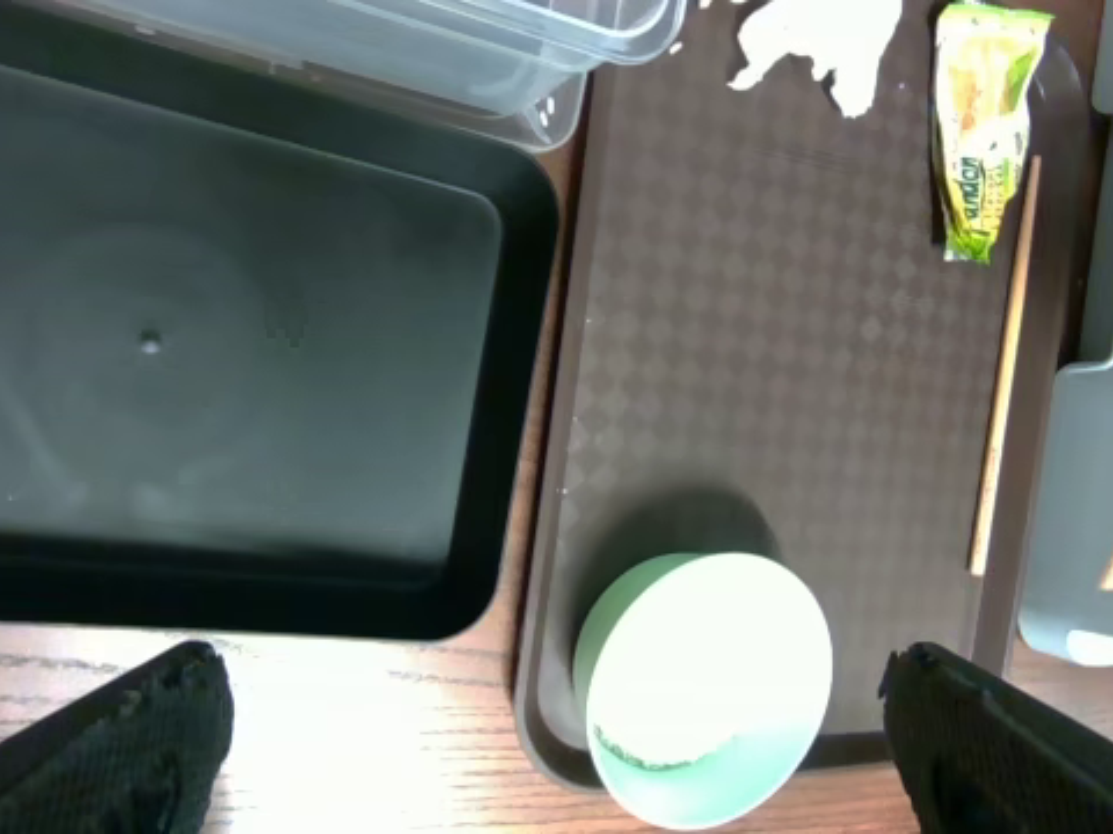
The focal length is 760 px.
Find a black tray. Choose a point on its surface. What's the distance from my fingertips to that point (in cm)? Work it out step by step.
Where the fingertips would meet: at (548, 683), depth ≈ 9.5 cm
Black tray: at (182, 276), depth ≈ 27.4 cm
Ahead = object depth − fingertip depth = 27.4 − 9.5 = 17.9 cm
Right of the fingertips ≈ -13.6 cm
Down from the fingertips ≈ -8.5 cm
Straight-line distance = √(ahead² + right² + down²) = √(17.9² + (-13.6)² + (-8.5)²) = 24.0 cm
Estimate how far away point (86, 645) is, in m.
0.271
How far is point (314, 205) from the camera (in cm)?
28.8
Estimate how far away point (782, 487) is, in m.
0.376
